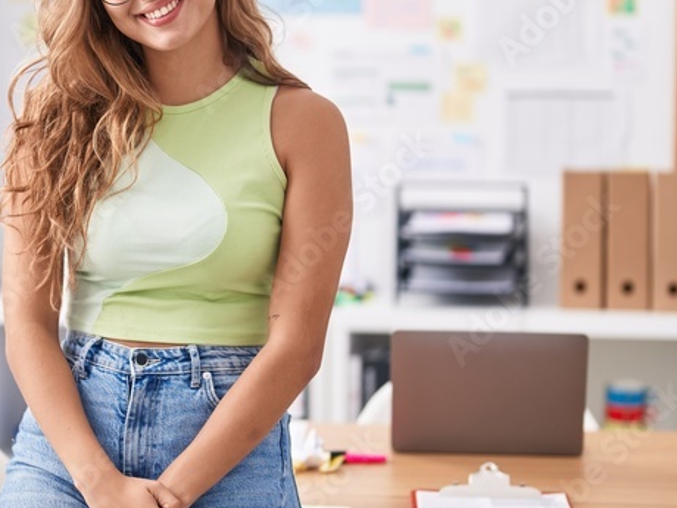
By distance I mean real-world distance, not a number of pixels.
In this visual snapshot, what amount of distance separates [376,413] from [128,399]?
106cm

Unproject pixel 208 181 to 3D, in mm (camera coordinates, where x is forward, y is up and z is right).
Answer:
(1917, 91, -165)

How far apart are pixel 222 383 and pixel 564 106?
6.93 ft

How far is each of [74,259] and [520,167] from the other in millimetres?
2065

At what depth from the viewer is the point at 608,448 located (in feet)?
8.16

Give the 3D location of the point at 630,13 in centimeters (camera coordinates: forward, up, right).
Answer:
(378, 58, 71)

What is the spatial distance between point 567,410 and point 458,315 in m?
1.15

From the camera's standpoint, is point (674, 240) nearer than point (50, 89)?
No

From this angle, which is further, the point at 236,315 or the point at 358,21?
the point at 358,21

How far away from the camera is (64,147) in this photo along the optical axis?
1.95 m

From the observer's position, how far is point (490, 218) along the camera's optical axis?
12.0 ft

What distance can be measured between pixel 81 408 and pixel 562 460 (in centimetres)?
86

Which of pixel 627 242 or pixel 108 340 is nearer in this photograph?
pixel 108 340

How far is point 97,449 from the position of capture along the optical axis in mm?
1834

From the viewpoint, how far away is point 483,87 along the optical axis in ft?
12.6

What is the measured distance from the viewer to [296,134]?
6.36ft

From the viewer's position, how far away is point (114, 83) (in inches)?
77.9

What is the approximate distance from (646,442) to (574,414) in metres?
0.20

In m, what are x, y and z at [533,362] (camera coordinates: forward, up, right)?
(2.35, -0.17, 0.30)

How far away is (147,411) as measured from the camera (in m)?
1.88

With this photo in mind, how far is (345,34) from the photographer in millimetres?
3851
